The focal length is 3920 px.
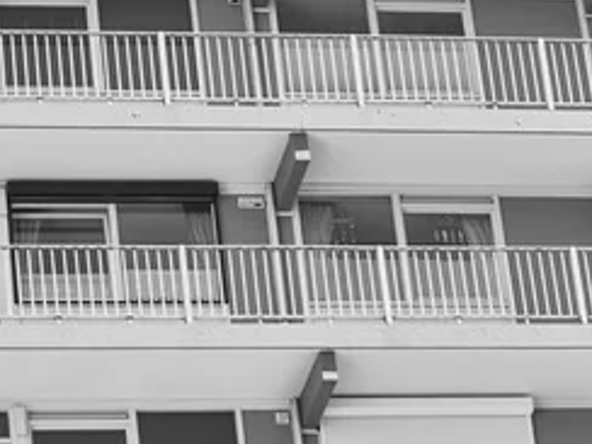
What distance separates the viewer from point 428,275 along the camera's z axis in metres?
41.4

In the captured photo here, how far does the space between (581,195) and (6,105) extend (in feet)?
21.1

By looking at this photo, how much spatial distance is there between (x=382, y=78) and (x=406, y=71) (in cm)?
35

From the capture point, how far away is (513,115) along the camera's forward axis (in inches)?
1635

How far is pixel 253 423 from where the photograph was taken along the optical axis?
1594 inches

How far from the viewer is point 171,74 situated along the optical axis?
42.3 metres

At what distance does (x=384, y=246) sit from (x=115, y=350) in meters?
3.50

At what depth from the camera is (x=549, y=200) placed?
42.4 m

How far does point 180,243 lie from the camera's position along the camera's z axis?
41.5 metres

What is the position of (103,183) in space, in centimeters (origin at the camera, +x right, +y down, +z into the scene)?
(-203, -41, 4141)

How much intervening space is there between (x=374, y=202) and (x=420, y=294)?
4.75 feet

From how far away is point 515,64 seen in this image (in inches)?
1682

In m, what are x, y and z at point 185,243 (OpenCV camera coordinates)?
(-1.17, 0.23, 41.53)

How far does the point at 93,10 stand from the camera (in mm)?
42638

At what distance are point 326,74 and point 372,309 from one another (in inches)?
113

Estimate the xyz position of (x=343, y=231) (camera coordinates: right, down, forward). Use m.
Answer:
(0.51, 0.10, 41.97)

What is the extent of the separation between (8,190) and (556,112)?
19.2 ft

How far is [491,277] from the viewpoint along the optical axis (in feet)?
136
